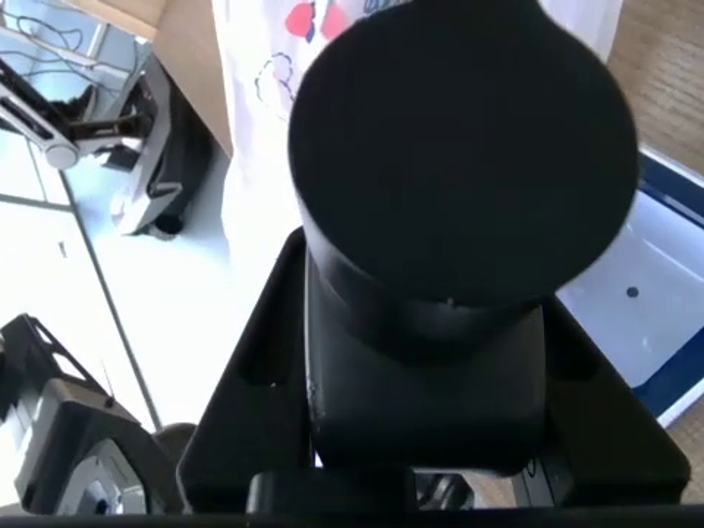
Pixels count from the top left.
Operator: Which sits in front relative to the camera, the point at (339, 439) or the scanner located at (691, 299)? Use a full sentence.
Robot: Comparing how far the point at (339, 439) and the scanner located at (691, 299) are from the camera, the nearer is the point at (339, 439).
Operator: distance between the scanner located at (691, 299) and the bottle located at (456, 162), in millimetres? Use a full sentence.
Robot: The direct distance between the scanner located at (691, 299) and the bottle located at (456, 162) works out to 161 millimeters.
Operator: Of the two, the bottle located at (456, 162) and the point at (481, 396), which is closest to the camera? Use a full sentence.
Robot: Of the bottle located at (456, 162) and the point at (481, 396), the lower depth value goes to the bottle located at (456, 162).
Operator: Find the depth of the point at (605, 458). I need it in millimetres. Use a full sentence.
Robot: The point at (605, 458) has a depth from the camera of 71 millimeters.
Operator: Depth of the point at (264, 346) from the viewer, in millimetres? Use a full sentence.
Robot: The camera is separated from the point at (264, 346) by 88 millimeters.
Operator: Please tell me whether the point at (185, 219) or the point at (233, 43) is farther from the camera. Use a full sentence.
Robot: Given the point at (185, 219) and the point at (233, 43), the farther one from the lens is the point at (185, 219).
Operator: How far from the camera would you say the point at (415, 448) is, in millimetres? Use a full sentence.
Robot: The point at (415, 448) appears at a camera distance of 70 millimeters.
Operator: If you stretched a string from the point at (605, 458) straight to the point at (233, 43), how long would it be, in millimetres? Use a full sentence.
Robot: The segment joining the point at (605, 458) and the point at (233, 43) has a length of 341 millimeters.
